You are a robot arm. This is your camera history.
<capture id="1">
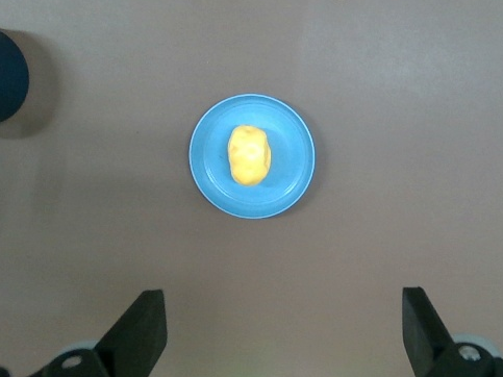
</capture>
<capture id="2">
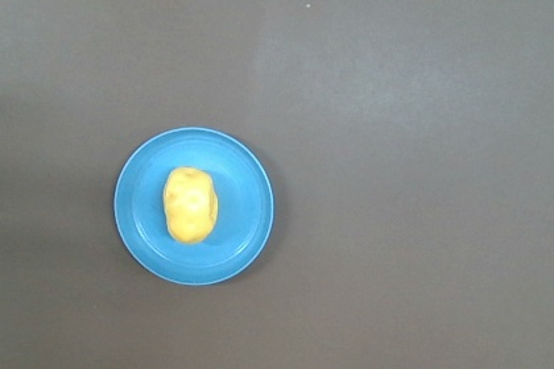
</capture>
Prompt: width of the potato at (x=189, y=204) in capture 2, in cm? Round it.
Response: About 6 centimetres

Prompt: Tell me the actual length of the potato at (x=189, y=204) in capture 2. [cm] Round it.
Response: About 9 centimetres

